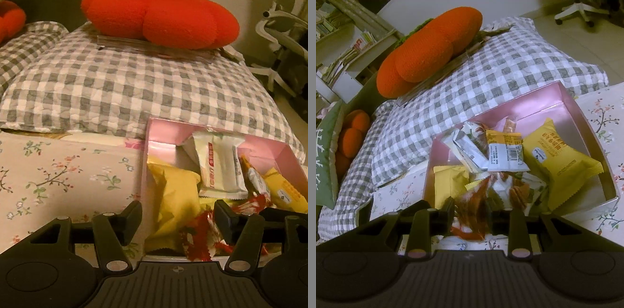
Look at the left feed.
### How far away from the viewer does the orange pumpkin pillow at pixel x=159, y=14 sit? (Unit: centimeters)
About 29.6cm.

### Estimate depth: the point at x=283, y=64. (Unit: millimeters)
About 1403mm.

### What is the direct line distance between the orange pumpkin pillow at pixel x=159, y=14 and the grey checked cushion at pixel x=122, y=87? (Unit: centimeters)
About 14.6cm.

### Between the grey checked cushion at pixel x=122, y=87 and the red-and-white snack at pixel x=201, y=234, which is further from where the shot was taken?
The grey checked cushion.

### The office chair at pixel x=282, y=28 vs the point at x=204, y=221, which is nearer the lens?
The point at x=204, y=221.

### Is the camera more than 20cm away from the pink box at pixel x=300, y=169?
Yes.

